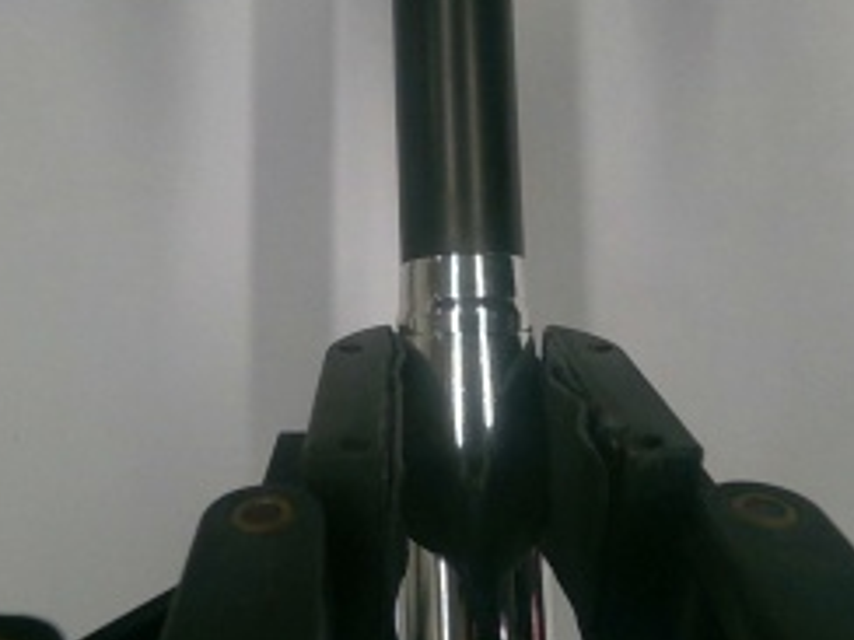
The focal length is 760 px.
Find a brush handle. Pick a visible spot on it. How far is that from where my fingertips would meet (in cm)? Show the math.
Where the fingertips would meet: at (464, 383), depth ≈ 11.2 cm
Brush handle: at (453, 22), depth ≈ 8.4 cm
Ahead = object depth - fingertip depth = 8.4 - 11.2 = -2.8 cm
Right of the fingertips ≈ -0.3 cm
Down from the fingertips ≈ -4.1 cm
Distance = √(ahead² + right² + down²) = √((-2.8)² + (-0.3)² + (-4.1)²) = 5.0 cm
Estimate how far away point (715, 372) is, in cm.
17.5
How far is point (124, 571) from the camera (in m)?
0.182
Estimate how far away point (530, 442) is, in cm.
8.0
